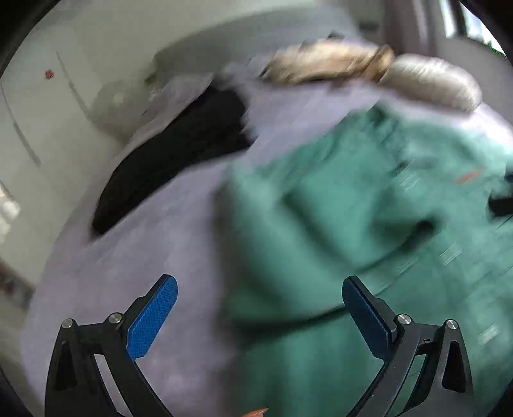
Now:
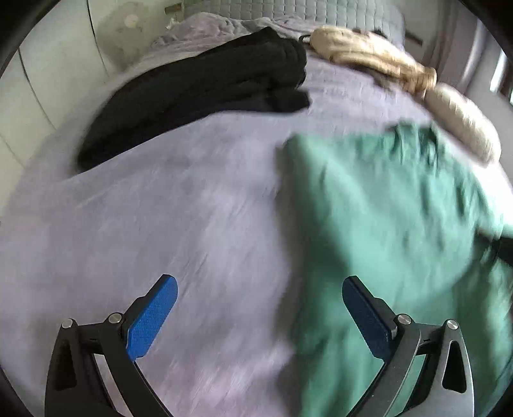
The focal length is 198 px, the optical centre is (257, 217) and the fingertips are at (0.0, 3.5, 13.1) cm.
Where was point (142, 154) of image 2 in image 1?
[135, 215]
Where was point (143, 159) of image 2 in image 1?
[136, 219]
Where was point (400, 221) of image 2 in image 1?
[348, 213]
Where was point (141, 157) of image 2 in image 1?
[135, 218]
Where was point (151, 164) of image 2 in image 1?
[140, 222]
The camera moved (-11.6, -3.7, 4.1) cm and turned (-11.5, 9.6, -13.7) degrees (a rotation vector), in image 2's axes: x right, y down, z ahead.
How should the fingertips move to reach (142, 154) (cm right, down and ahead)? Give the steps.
Same point in image 1: (135, 215)
Lens distortion: too large to triangulate
Depth by eye ≈ 24.1 cm
Right of the camera ≈ -16.5 cm
Down from the camera ≈ -9.1 cm
From the fingertips = (right, down, depth) - fingertips = (-16.5, -9.1, 24.1) - (0.0, 3.5, 13.1) = (-16.5, -12.6, 11.0) cm
Between the fingers? no
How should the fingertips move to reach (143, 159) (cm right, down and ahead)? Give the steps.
Same point in image 1: (136, 219)
Lens distortion: too large to triangulate
Depth by eye ≈ 23.7 cm
Right of the camera ≈ -16.0 cm
Down from the camera ≈ -8.1 cm
From the fingertips = (right, down, depth) - fingertips = (-16.0, -8.1, 23.7) - (0.0, 3.5, 13.1) = (-16.0, -11.6, 10.6) cm
Between the fingers? no
